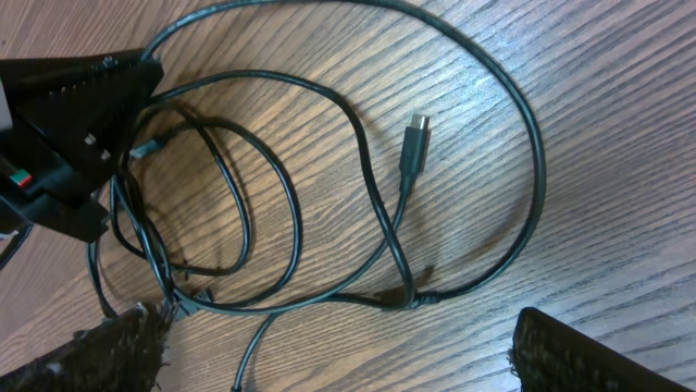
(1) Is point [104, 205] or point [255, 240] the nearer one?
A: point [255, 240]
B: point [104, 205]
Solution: A
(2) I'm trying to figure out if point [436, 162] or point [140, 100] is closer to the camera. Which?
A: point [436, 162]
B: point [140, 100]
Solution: A
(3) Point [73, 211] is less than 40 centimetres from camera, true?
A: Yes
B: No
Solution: A
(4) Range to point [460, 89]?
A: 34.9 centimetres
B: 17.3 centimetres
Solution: B
